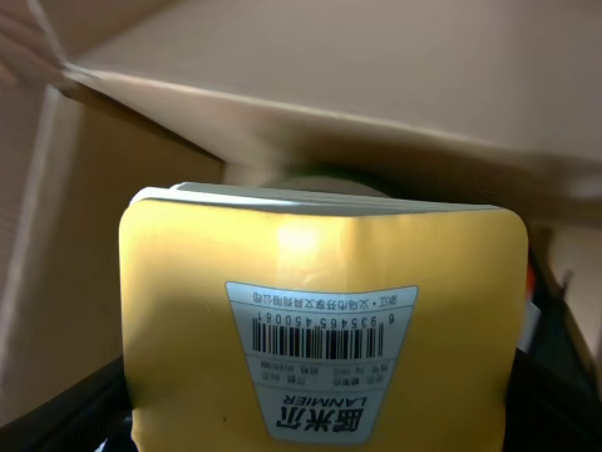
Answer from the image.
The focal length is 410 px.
Camera distance of the surface at (364, 252), in m? Format: JSON
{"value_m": 0.066}
Is the surface at (576, 229) nearer the camera than the surface at (473, 363), or is it the reverse? Format: JSON
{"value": "surface at (473, 363)"}
Length of the straight line joining the surface at (137, 324) and the surface at (118, 423), in m? Format: JSON
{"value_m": 0.024}
